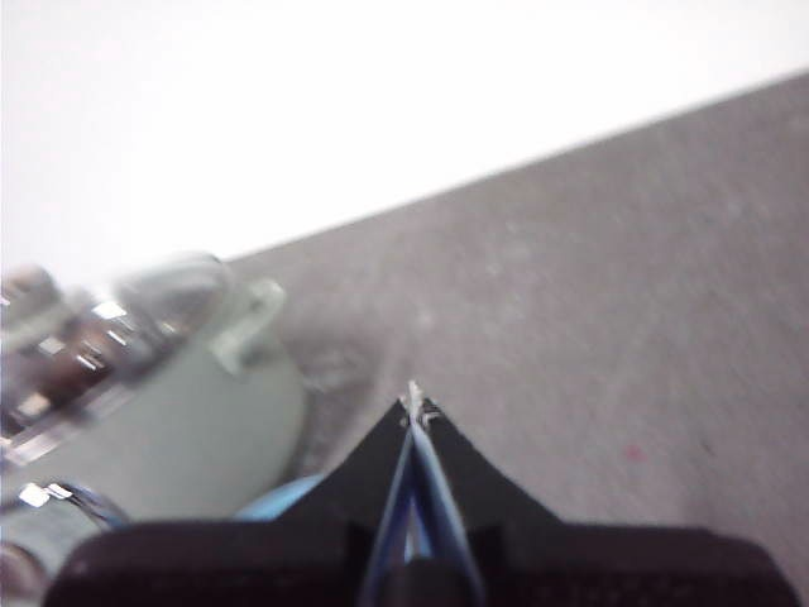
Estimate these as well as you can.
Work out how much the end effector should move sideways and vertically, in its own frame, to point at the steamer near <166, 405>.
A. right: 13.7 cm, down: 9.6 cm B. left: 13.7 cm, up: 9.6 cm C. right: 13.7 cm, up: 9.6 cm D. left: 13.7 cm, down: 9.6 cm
D

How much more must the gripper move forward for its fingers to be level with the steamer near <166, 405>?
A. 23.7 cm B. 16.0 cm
B

